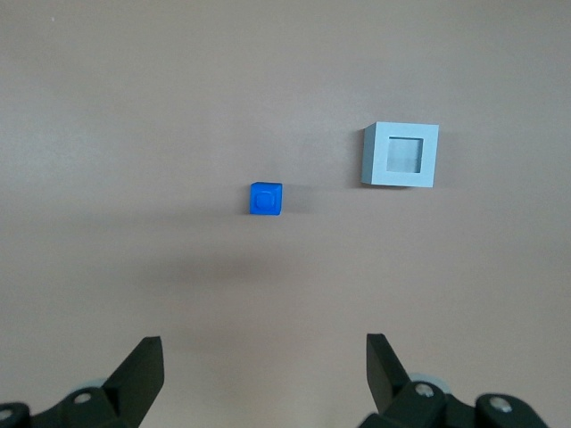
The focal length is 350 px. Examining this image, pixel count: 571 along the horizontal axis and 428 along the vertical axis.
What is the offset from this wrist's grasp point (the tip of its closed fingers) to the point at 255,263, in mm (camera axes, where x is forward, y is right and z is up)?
(447, -50, -32)

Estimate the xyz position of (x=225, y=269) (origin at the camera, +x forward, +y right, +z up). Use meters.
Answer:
(0.604, -0.113, -0.097)

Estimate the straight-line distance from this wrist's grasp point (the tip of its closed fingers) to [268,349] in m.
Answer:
0.506

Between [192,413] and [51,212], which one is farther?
[192,413]

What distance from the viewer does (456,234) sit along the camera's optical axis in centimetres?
59.3

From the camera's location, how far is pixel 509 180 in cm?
58.1

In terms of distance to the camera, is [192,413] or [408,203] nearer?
[408,203]

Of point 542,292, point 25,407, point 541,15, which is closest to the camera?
point 25,407

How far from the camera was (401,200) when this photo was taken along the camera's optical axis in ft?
1.924

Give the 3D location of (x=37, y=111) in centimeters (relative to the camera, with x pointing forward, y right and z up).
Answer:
(57.2, -42.3, 17.3)

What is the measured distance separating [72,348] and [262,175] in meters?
0.472

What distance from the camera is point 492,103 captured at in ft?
1.854

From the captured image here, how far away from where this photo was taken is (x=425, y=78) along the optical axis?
561mm

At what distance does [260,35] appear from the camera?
0.555m

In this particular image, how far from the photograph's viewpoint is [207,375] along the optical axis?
62.9 centimetres

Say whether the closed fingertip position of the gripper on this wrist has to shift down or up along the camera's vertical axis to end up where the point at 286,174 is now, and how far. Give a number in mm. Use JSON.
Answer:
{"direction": "up", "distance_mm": 121}

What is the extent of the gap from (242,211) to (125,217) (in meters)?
0.204

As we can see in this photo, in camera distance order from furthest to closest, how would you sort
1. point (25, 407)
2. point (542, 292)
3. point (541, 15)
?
1. point (542, 292)
2. point (541, 15)
3. point (25, 407)

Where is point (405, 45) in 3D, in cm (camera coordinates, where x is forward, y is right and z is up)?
(55.5, 18.9, 27.5)

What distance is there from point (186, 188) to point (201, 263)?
133 millimetres

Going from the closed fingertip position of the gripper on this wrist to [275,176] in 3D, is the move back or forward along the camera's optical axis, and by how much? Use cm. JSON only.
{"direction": "forward", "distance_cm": 42.8}

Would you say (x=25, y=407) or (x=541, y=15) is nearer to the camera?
(x=25, y=407)

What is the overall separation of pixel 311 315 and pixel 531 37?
1.930 ft

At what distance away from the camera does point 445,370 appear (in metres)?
0.625

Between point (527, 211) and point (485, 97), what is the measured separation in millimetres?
209

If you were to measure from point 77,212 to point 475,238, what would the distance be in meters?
0.695

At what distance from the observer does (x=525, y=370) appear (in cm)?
62.4
